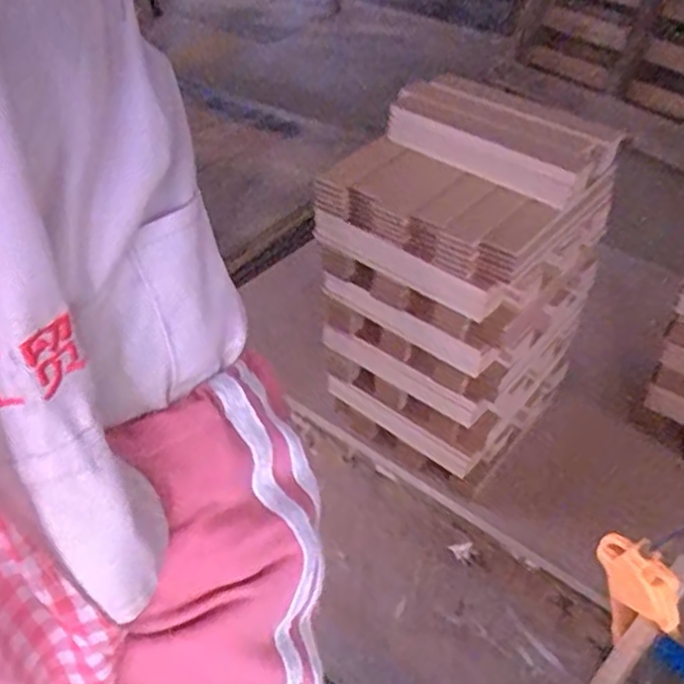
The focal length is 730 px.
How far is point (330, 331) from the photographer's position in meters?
0.646

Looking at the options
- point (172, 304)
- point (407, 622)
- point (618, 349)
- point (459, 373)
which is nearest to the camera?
point (172, 304)

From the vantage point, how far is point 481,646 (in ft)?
2.492

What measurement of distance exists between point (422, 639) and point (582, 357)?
37.5cm

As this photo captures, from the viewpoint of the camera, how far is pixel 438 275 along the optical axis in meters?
0.511

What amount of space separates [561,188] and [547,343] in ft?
0.513

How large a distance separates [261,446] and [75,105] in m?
0.128

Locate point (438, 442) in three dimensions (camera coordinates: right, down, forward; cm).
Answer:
(8.3, 8.6, 62.5)

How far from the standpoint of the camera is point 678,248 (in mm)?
592

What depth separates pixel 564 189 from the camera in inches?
19.59

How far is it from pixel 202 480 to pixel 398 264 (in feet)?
1.049

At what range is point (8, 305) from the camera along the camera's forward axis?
0.581 ft

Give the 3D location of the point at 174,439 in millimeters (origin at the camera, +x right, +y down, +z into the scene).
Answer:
(-54, 32, 237)

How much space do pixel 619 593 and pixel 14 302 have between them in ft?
1.468

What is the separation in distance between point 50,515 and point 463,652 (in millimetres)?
694

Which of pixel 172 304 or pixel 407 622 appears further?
pixel 407 622

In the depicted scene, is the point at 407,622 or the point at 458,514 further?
the point at 407,622

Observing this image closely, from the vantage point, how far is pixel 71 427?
0.192 meters

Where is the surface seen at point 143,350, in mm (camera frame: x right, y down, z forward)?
(-61, 3, 224)

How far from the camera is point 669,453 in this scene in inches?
27.19

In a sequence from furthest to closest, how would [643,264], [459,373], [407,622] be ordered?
1. [407,622]
2. [643,264]
3. [459,373]

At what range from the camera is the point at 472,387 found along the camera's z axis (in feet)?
1.861

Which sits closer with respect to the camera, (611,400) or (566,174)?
(566,174)
